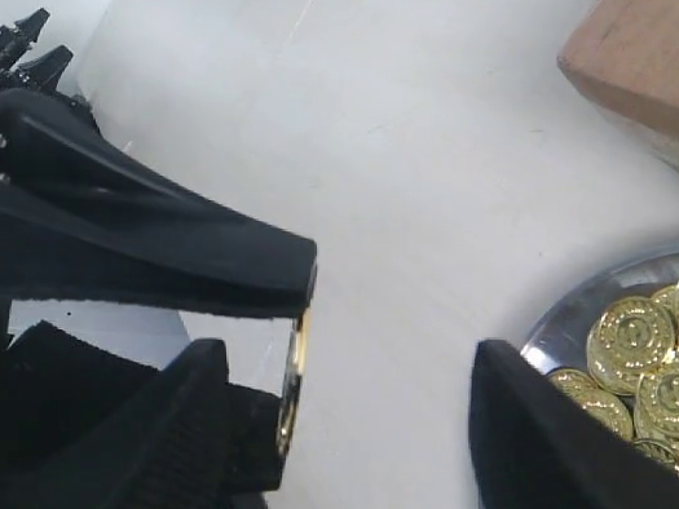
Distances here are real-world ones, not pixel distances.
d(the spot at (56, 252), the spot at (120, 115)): 1.141 meters
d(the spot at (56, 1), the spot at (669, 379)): 1.578 meters
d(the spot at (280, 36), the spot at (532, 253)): 0.491 meters
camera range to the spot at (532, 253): 0.359 meters
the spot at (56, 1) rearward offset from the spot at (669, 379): 1.202 meters
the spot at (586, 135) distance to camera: 0.358 meters
